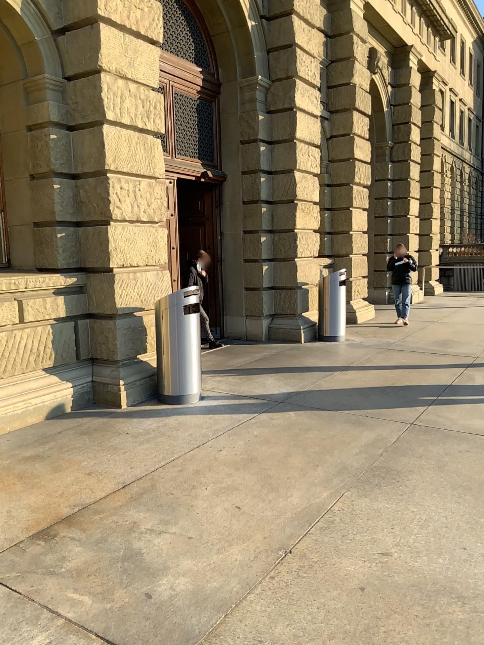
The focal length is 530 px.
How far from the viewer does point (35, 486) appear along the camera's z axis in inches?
146

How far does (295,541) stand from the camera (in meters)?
3.04

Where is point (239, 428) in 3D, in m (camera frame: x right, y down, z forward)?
(-0.01, 1.04, 4.92)

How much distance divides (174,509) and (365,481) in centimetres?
136

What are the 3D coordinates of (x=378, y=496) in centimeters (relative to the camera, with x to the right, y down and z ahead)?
(91, 120, 355)

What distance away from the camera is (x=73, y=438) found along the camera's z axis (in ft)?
15.2

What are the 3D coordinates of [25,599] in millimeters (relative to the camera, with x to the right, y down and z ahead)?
(-1048, 1381, 2598)

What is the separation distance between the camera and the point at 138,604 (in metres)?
2.54

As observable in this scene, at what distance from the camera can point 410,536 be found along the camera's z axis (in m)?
3.06

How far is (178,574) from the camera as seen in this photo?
109 inches

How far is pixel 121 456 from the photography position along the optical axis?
4289mm

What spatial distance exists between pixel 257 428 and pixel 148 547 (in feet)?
6.67

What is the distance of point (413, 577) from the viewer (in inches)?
106

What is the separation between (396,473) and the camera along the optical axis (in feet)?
12.8

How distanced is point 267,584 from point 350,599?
0.41m
